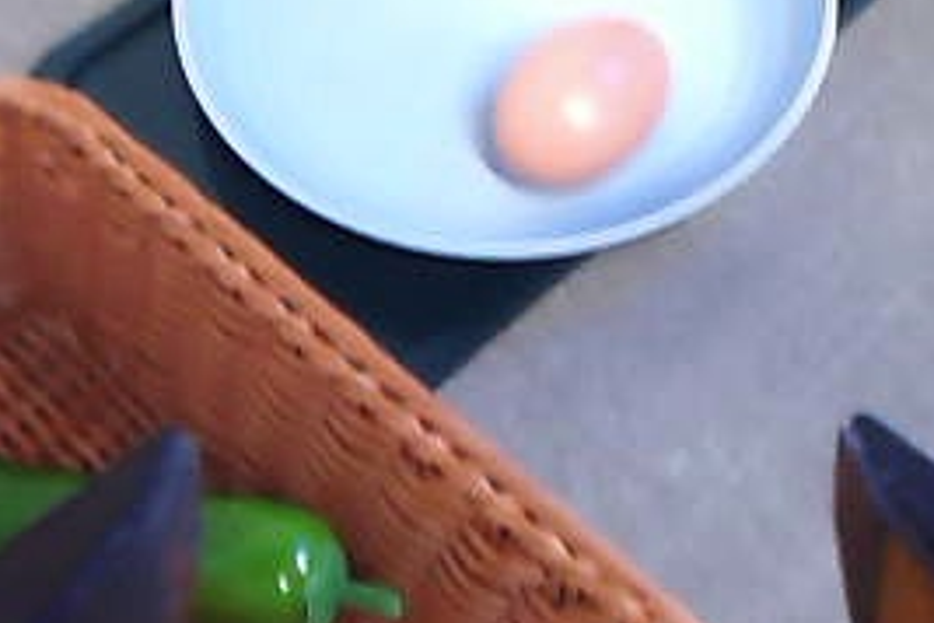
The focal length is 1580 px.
Prompt: Which horizontal direction should the long green pepper be moved so that it is in the centre of the image, not off to one side?
Response: Right

Prompt: Reply with right or left: which side of the long green pepper is the egg on in the image?
Response: Right

Prompt: If the robot picked up the long green pepper and carried it over to the egg, would it move up or down in the image?
Response: Up

